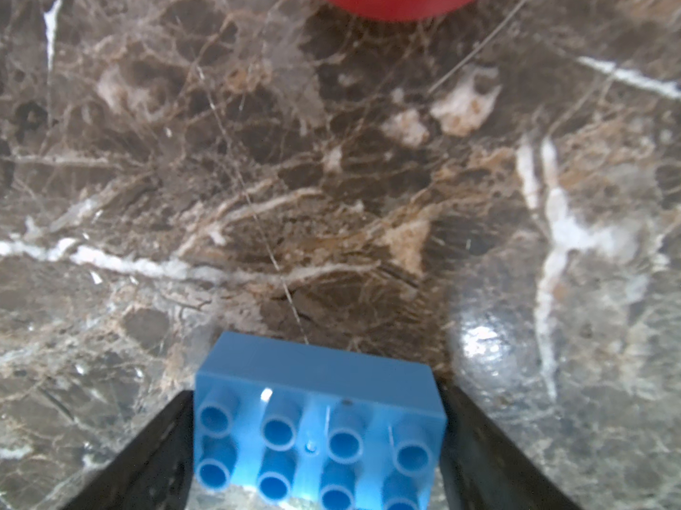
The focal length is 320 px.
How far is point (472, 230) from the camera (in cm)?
8.6
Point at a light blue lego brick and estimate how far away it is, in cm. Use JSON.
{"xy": [318, 423], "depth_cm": 8.0}
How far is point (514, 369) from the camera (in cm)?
9.3
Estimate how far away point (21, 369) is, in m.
0.113
